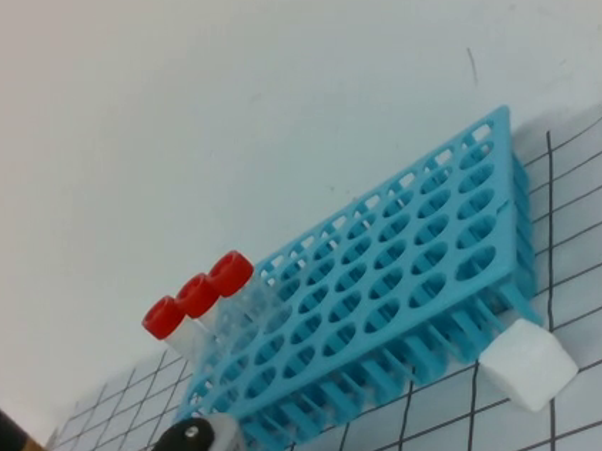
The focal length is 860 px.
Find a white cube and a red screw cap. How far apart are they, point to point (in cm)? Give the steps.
White cube: pixel (525, 361), depth ≈ 39.2 cm
Red screw cap: pixel (234, 270), depth ≈ 50.9 cm
Offset in the image plane ≈ 15.3 cm
Depth offset = 50.9 - 39.2 = 11.7 cm
Straight-line distance = sqrt(offset in the image plane^2 + depth offset^2) = sqrt(15.3^2 + 11.7^2) = 19.3 cm
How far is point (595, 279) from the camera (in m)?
0.436
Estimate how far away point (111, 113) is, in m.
0.644
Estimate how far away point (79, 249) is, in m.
0.747
